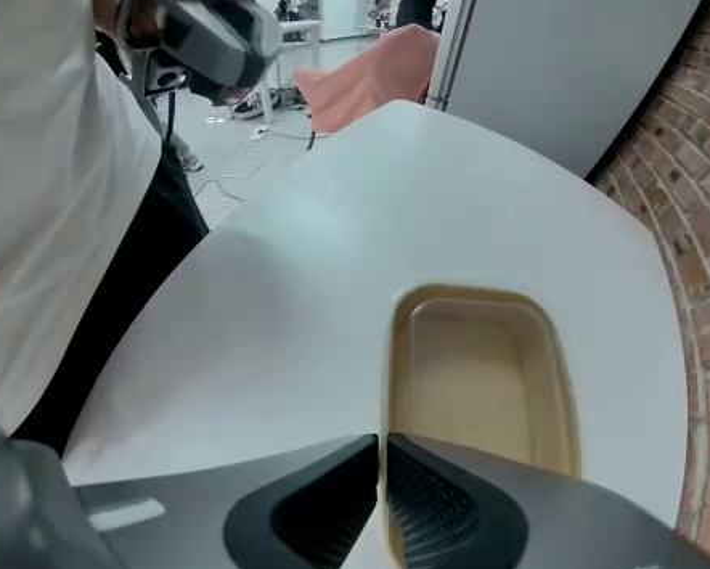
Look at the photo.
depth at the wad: Not visible.
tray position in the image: column 484, row 378
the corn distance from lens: No corn in view.
